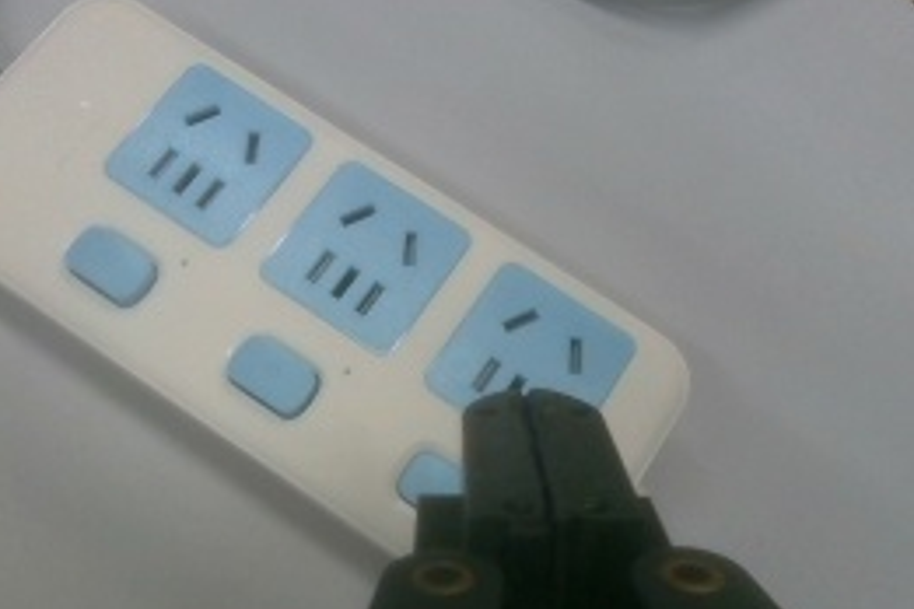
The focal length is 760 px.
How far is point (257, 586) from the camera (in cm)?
17.5
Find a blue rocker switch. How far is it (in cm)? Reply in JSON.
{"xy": [274, 376], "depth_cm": 15.5}
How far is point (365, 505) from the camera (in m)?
0.15
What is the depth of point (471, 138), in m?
0.20
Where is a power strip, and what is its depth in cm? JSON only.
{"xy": [295, 278], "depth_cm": 16.1}
